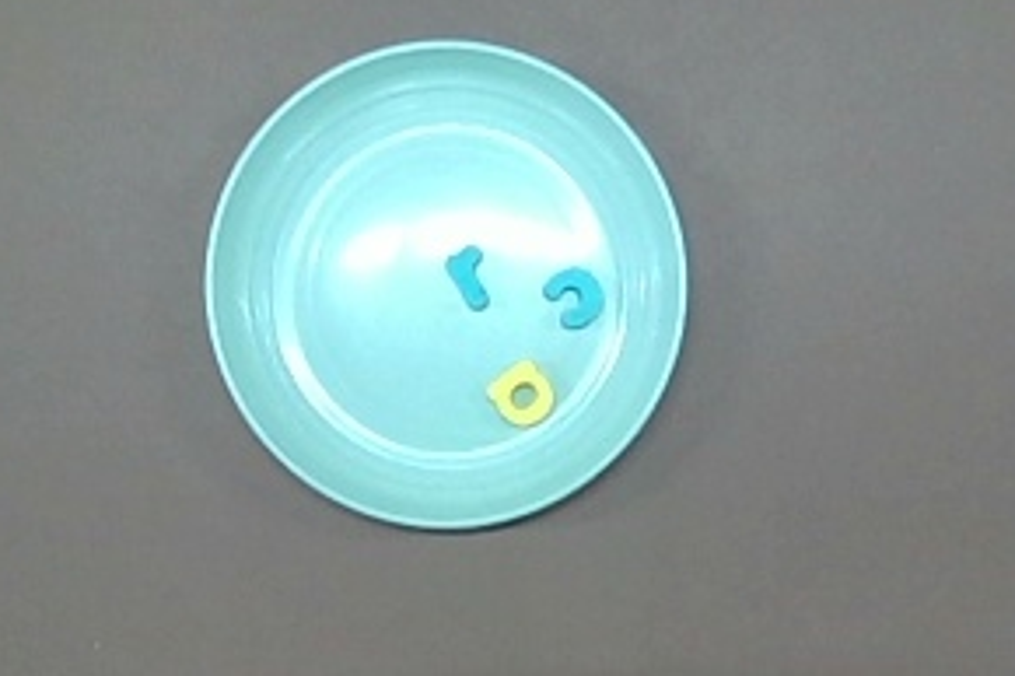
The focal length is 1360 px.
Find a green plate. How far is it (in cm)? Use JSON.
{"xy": [449, 250], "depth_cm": 57.1}
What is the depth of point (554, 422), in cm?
57.6
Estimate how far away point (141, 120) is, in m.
0.574
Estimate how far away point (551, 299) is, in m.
0.572
